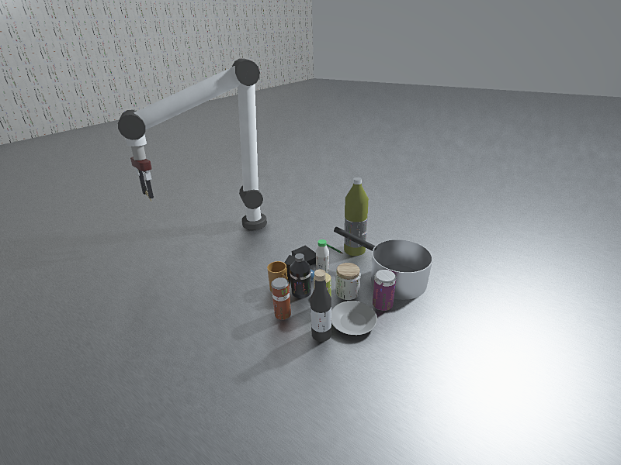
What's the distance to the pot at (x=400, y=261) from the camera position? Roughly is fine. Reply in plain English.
Its depth is about 1.3 m.
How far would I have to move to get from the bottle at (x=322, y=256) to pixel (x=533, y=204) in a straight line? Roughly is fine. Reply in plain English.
I get 1.2 m.
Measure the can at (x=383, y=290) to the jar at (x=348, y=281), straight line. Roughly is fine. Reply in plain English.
roughly 0.1 m
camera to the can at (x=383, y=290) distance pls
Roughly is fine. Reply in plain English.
Around 1.1 m.
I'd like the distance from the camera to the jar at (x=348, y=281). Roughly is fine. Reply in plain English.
Somewhere near 1.1 m.
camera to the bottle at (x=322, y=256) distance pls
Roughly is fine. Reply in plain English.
Roughly 1.2 m from the viewpoint.
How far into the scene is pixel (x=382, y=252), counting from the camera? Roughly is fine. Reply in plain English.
Close to 1.3 m.
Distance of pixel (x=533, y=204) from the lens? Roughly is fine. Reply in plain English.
1.7 m from the camera.
